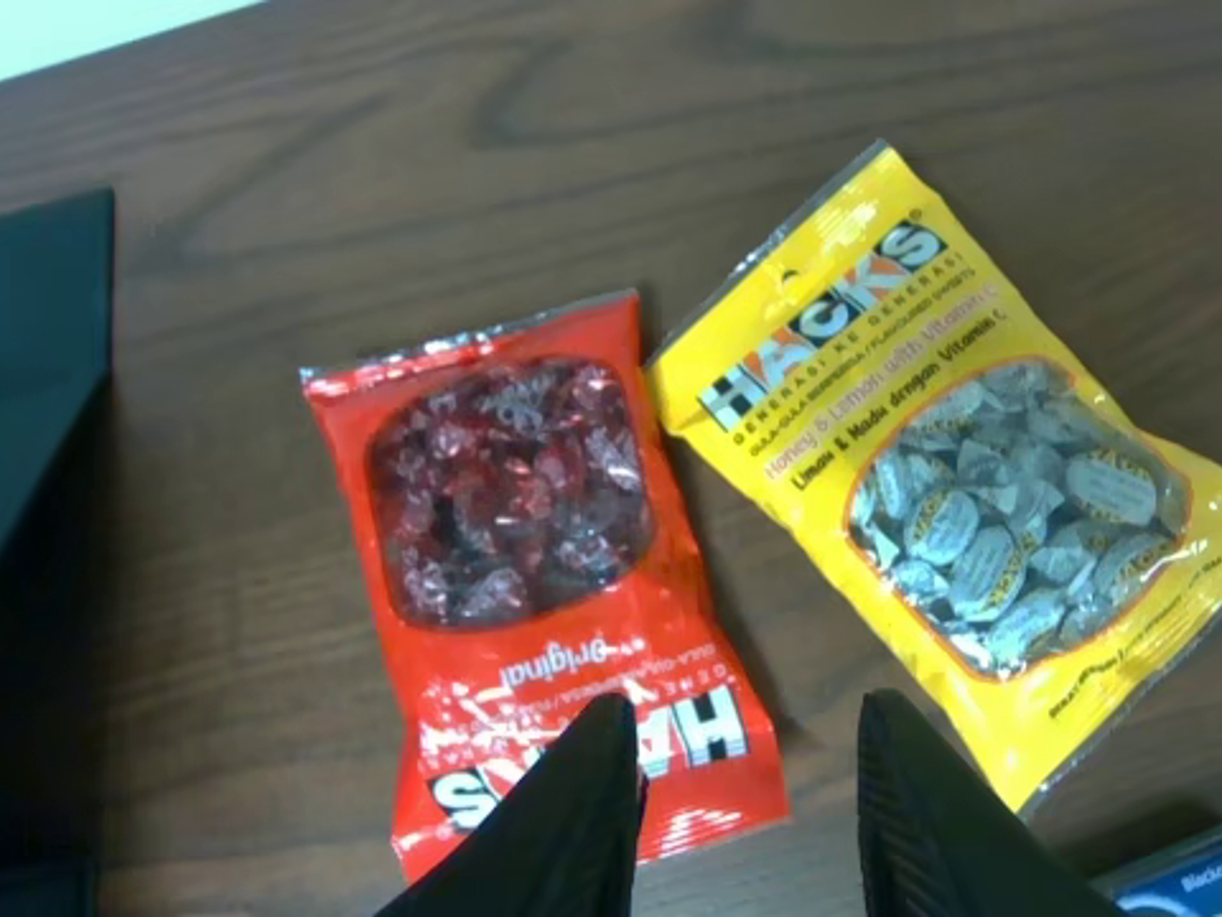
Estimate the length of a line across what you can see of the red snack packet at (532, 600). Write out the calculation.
Real span ~ 9.3 cm
Opposite edges: (382, 638), (699, 560)
Span in the image = sqrt((699 - 382)**2 + (638 - 560)**2) = 326 px
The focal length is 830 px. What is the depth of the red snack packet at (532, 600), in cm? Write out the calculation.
Depth = focal length * real span / span in the image = 830 * 9.3 / 326 = 23.7 cm
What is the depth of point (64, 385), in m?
0.297
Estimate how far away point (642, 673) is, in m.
0.231
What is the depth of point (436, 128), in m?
0.312
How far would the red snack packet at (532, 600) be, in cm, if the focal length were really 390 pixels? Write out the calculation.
Depth = focal length * real span / span in the image = 390 * 9.3 / 326 = 11.1 cm
